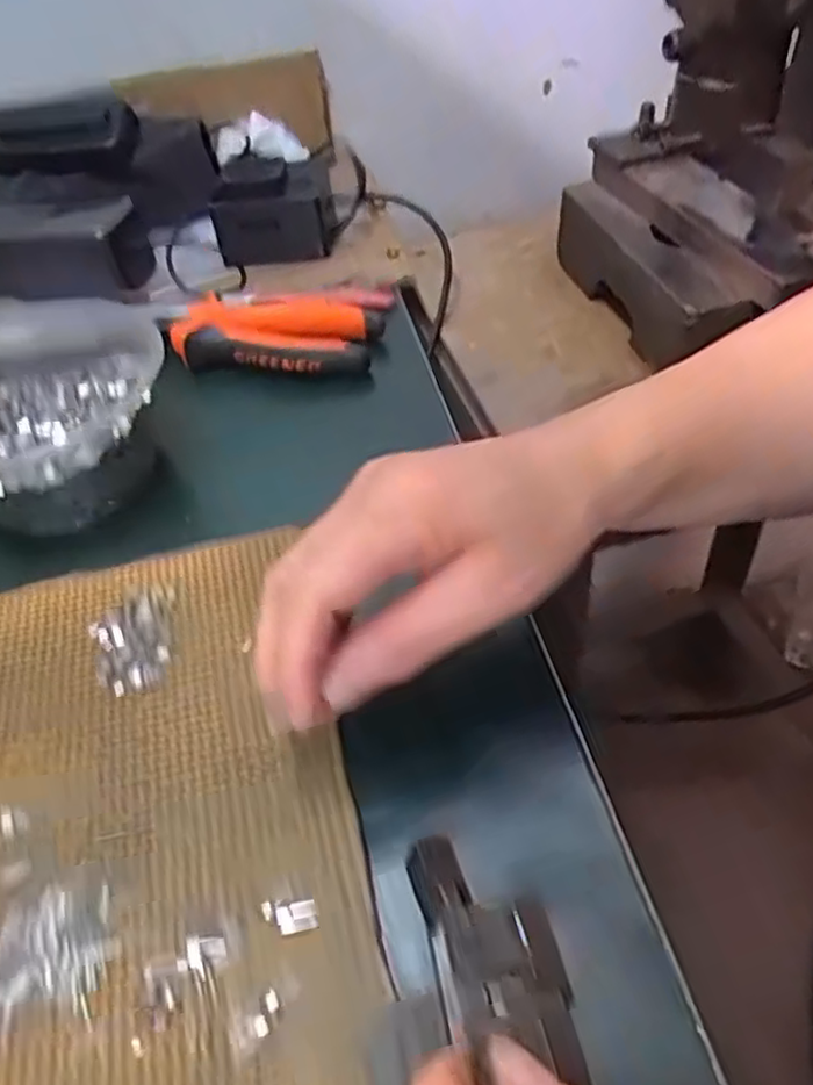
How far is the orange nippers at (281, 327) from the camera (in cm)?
49.2
